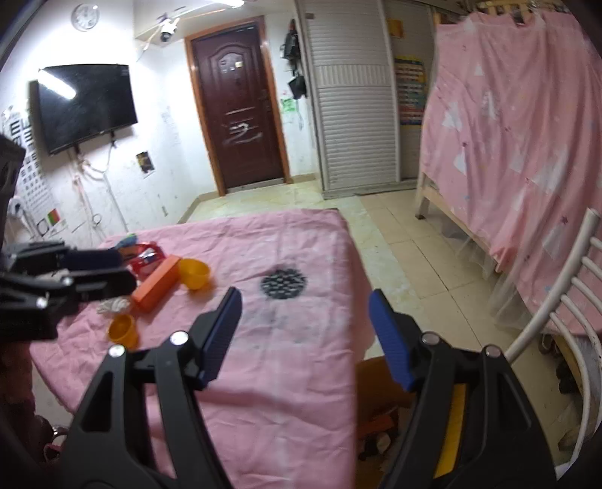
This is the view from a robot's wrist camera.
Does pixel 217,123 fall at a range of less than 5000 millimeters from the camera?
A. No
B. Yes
B
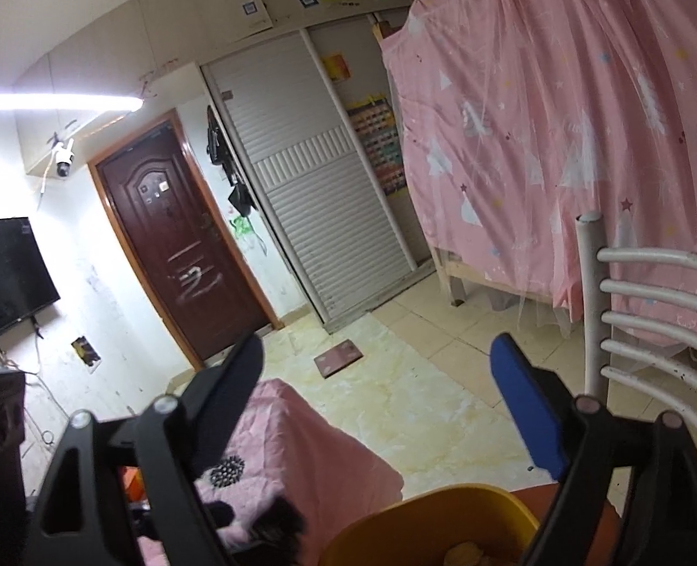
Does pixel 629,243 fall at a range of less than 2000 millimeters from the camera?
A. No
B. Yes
B
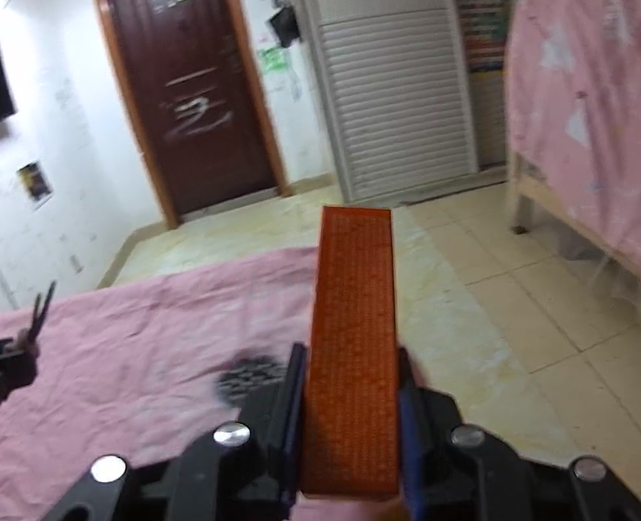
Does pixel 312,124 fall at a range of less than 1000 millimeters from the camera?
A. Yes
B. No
B
